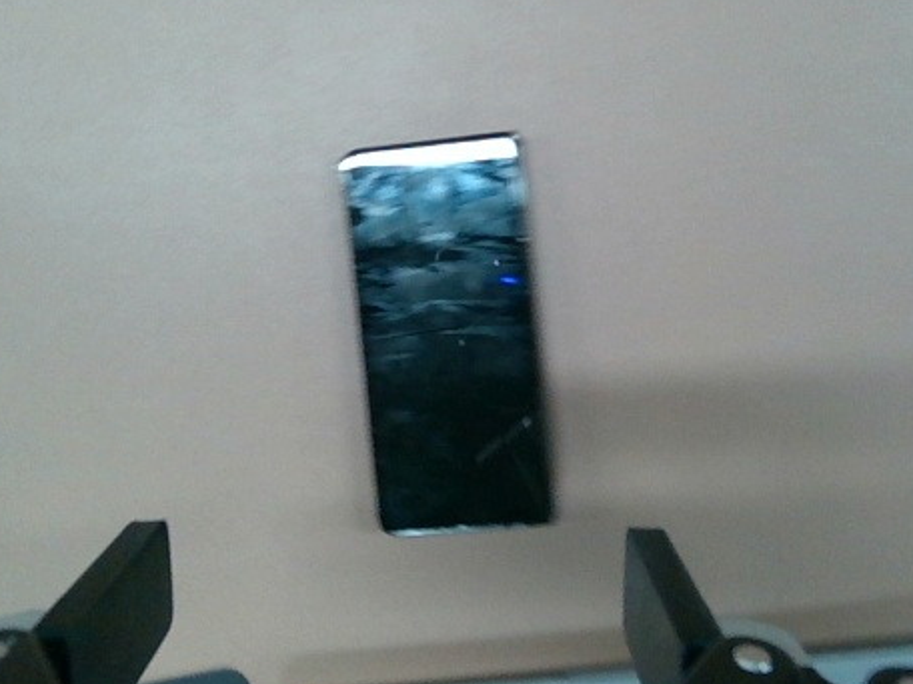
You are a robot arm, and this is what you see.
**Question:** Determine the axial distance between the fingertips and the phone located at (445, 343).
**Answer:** Approximately 148 mm.

